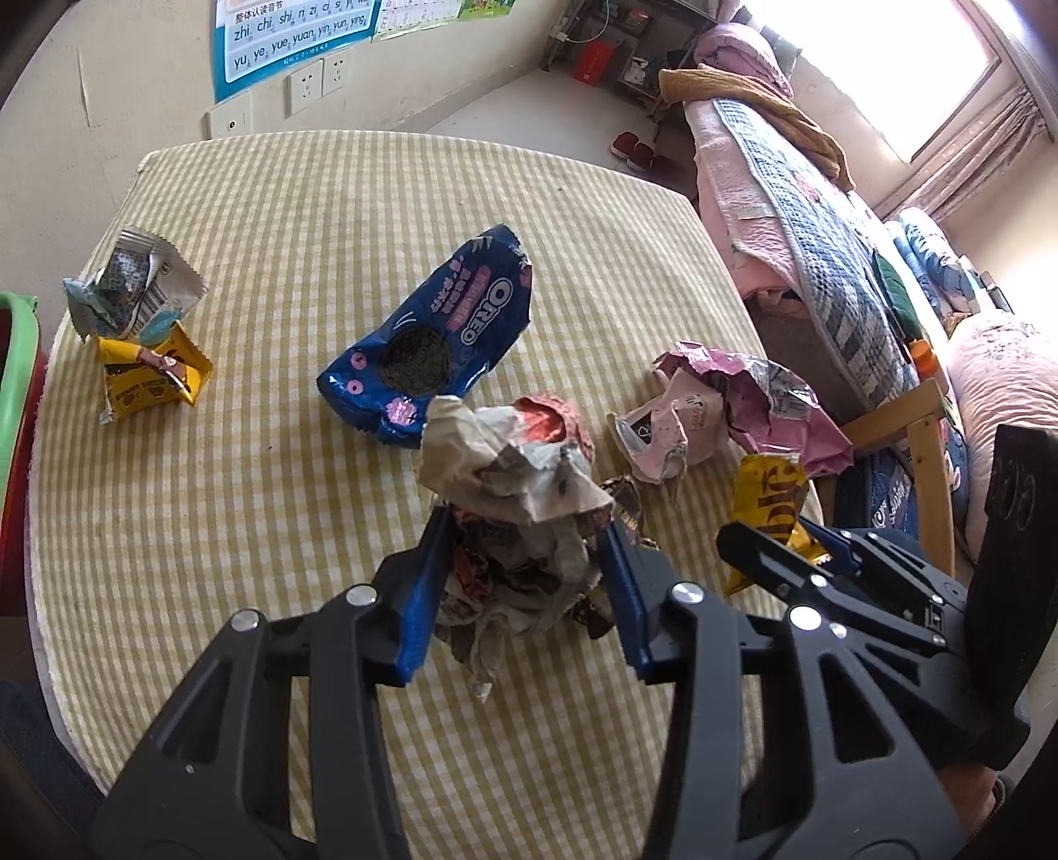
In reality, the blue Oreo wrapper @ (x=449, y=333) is 5.1 cm wide.
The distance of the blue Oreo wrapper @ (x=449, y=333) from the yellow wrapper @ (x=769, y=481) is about 16.2 cm.
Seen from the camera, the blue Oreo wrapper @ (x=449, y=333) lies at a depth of 19.3 cm.
